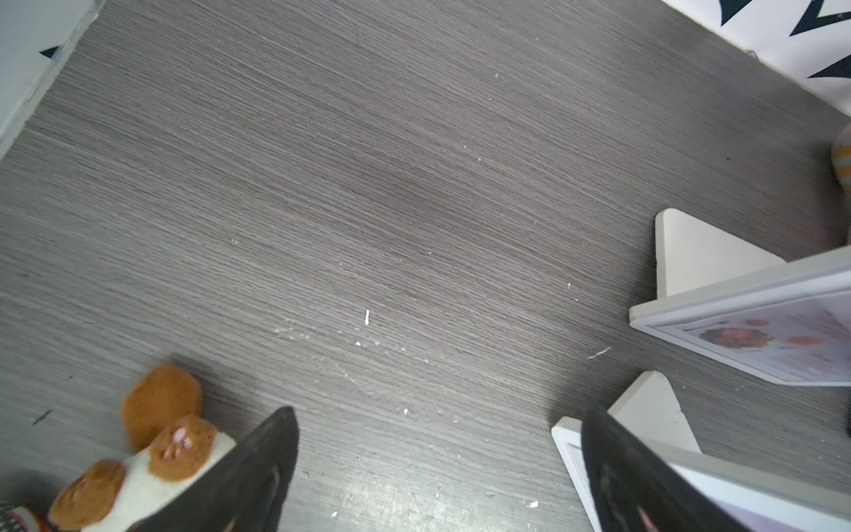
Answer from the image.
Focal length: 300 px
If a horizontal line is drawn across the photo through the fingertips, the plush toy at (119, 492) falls below it.
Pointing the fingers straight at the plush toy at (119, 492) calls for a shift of 15 centimeters to the left and 7 centimeters down.
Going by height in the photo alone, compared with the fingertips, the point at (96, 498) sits lower.
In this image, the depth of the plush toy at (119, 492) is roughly 15 centimeters.
